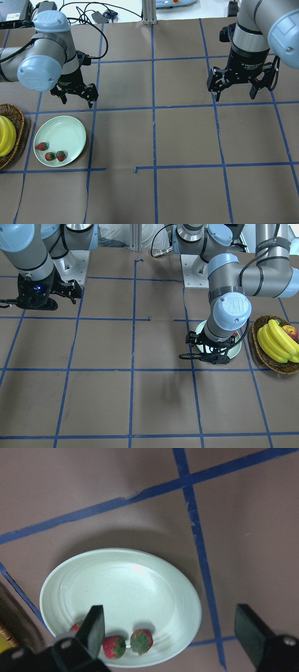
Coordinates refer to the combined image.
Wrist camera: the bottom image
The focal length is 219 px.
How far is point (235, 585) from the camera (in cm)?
26.8
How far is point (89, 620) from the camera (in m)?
0.125
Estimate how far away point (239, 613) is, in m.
0.136
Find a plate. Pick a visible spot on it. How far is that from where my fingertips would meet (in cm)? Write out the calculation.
Where the fingertips would meet: pixel (168, 612), depth ≈ 15.9 cm
Plate: pixel (140, 583), depth ≈ 25.9 cm
Forward = object depth - fingertip depth = 25.9 - 15.9 = 10.0 cm
Right of the fingertips ≈ -2.6 cm
Down from the fingertips ≈ -1.0 cm
Distance = √(forward² + right² + down²) = √(10.0² + (-2.6)² + (-1.0)²) = 10.4 cm
